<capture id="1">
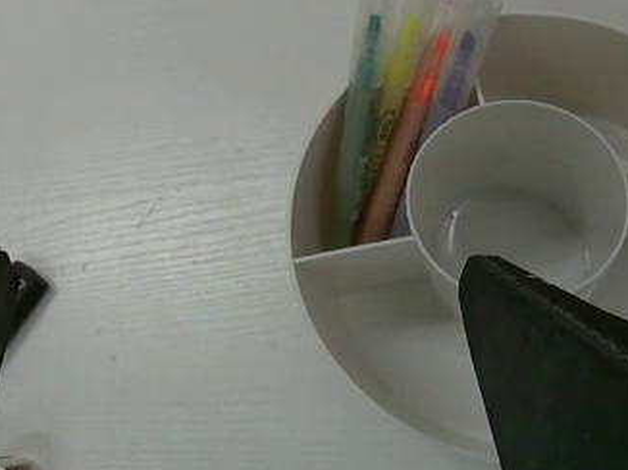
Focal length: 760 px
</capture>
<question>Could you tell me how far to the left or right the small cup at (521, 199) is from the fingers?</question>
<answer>0.116 m to the right</answer>
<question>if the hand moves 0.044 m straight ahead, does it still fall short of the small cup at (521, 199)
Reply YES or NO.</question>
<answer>YES</answer>
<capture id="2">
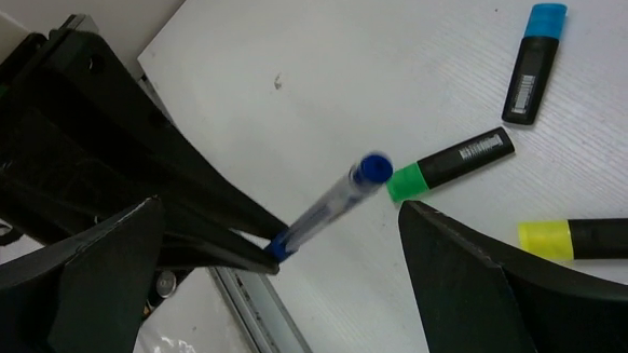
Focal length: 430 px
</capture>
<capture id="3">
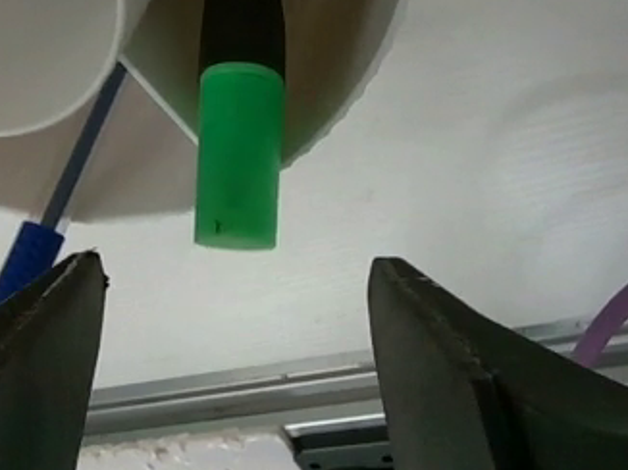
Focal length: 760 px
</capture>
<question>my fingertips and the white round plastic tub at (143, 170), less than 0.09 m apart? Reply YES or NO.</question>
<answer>YES</answer>
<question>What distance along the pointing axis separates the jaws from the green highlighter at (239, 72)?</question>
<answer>Roughly 0.017 m</answer>
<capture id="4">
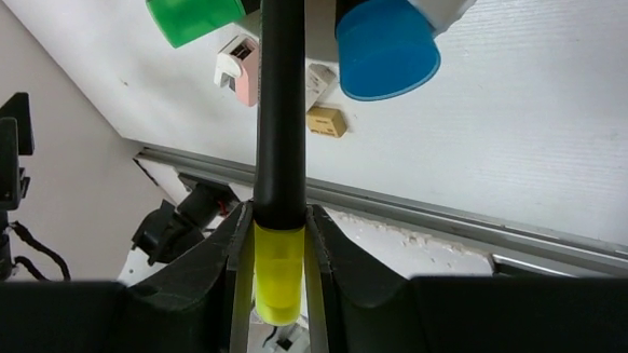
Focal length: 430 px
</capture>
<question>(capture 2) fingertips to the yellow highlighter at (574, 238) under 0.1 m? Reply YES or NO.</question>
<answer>NO</answer>
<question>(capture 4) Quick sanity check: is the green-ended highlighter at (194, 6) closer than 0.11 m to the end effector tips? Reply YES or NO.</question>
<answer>YES</answer>
